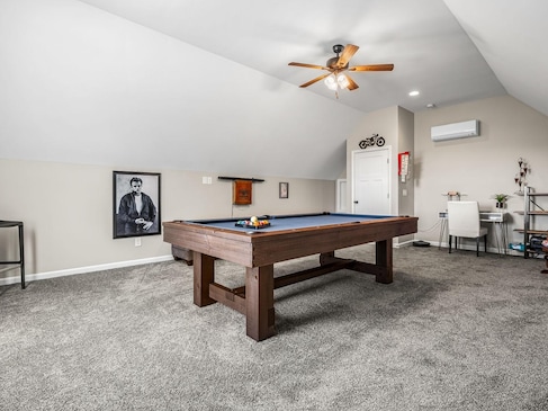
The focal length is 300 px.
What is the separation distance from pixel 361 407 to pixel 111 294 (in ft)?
9.03

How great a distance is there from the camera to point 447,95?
515 centimetres

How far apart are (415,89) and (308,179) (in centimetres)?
301

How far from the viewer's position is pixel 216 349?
208 cm

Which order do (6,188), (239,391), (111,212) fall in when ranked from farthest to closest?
(111,212) → (6,188) → (239,391)

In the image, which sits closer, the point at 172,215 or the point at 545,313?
the point at 545,313

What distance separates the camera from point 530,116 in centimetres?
497

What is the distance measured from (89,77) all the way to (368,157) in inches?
197

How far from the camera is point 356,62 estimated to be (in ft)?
12.8

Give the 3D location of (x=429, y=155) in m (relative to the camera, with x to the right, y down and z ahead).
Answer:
(3.22, -1.04, 6.14)

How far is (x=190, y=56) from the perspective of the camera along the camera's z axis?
3605 mm

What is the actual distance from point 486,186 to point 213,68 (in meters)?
5.18

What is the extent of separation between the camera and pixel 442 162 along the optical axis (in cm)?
598

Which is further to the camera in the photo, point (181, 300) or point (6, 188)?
point (6, 188)

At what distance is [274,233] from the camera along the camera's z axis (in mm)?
2141

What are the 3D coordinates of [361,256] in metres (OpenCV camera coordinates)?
(1.51, 0.86, 5.18)

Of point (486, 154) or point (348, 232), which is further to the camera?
point (486, 154)

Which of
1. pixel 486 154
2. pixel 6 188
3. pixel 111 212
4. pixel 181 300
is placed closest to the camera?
pixel 181 300

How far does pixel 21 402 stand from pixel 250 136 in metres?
4.30

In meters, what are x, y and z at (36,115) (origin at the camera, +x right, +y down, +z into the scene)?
(-2.71, -1.04, 3.45)

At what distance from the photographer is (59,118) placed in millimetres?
3576

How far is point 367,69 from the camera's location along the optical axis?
123 inches

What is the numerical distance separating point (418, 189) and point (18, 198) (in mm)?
6693
